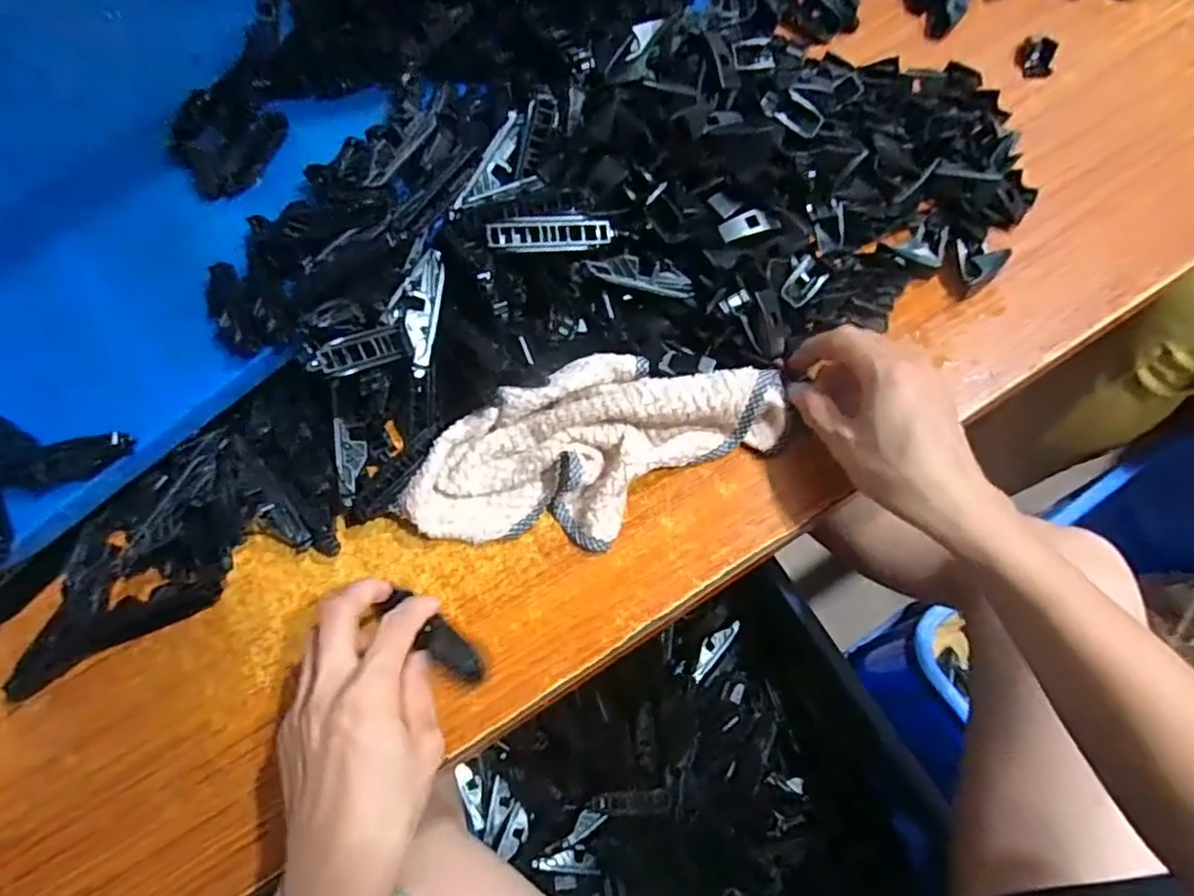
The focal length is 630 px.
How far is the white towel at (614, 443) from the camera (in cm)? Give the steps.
Edges: (455, 541), (748, 367)
True size ≈ 20.1 cm
Size in the image = √((748 − 455)² + (541 − 367)²) = 341 px
Distance from the camera = focal length × true size / size in the image = 630 × 20.1 / 341 = 37.1 cm
